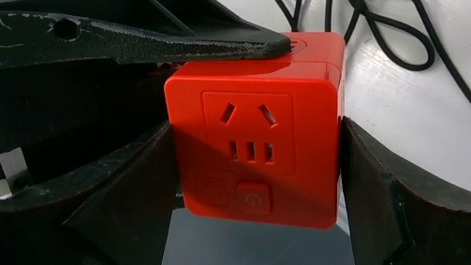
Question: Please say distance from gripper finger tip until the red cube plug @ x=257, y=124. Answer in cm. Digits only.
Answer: 2.5

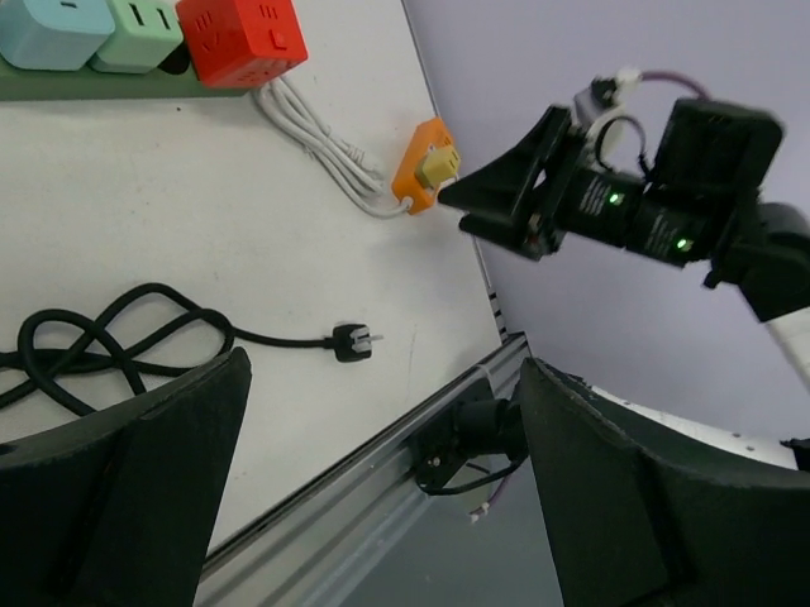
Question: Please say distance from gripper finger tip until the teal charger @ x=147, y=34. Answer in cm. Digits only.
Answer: 26.6

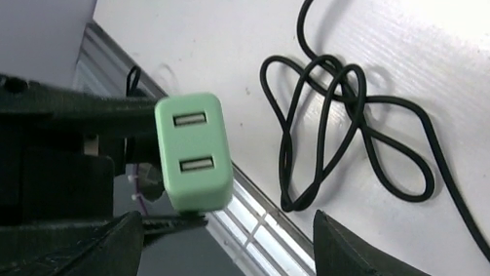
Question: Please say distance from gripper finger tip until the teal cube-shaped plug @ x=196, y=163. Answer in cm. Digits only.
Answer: 2.6

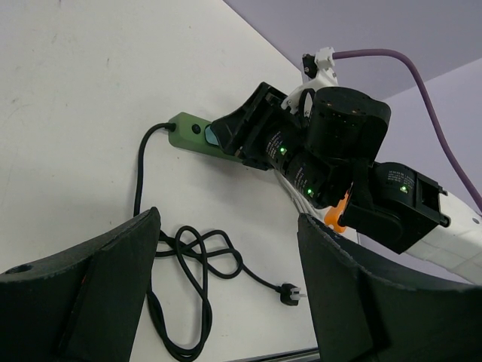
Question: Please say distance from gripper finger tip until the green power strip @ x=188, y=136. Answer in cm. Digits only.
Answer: 30.7

